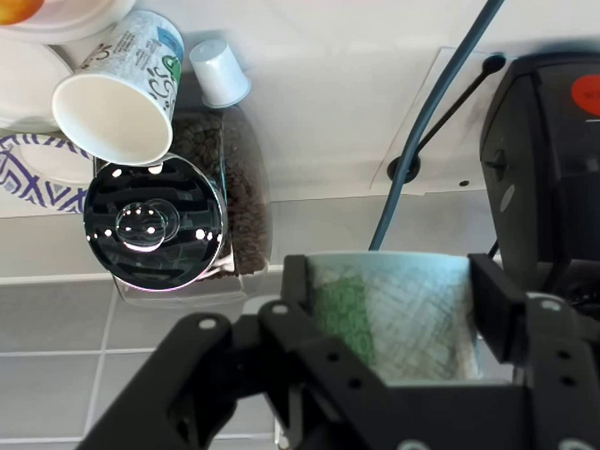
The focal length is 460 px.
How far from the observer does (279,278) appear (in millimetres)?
619

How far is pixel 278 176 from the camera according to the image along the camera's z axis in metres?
0.62

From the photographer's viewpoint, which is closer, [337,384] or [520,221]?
[337,384]

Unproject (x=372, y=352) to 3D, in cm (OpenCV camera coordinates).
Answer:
(2.2, 3.9, 13.8)

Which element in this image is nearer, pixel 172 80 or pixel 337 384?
pixel 337 384

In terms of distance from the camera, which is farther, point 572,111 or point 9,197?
point 9,197

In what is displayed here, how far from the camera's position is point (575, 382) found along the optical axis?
0.09 m

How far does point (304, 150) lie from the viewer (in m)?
0.57

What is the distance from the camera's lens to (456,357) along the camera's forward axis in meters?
0.14

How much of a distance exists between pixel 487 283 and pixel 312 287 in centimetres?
5.6

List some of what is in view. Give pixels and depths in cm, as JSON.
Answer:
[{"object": "small plain white cup", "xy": [219, 71], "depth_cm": 41.3}, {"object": "standing paper cup", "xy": [119, 93], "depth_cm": 34.4}]

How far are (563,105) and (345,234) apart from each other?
31.4 cm

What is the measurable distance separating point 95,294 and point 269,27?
16.96 inches

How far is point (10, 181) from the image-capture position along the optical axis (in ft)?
1.87

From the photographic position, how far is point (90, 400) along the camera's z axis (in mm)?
561

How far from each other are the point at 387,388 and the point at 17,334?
2.179ft

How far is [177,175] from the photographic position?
0.40 meters

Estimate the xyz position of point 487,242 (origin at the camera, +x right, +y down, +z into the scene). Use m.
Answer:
(0.253, 0.023, 0.617)
